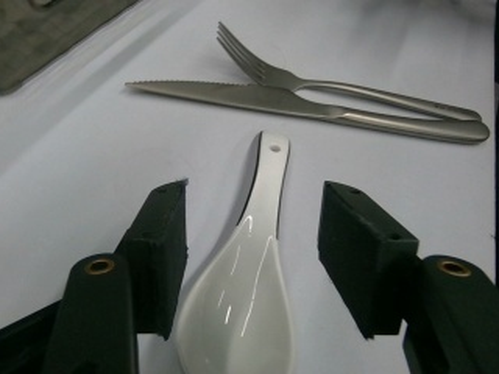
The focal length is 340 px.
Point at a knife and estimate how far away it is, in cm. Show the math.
Pixel: (245, 97)
Opposite edges: (152, 81), (486, 135)
Apparent span = sqrt((486 - 152)**2 + (135 - 81)**2) = 338 px
True span ~ 21.6 cm
Depth = focal length * true span / apparent span = 340 * 21.6 / 338 = 21.7 cm
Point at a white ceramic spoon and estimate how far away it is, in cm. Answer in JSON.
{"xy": [234, 331], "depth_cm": 11.7}
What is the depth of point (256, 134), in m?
0.193
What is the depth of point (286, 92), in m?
0.210
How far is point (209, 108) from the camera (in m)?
0.197
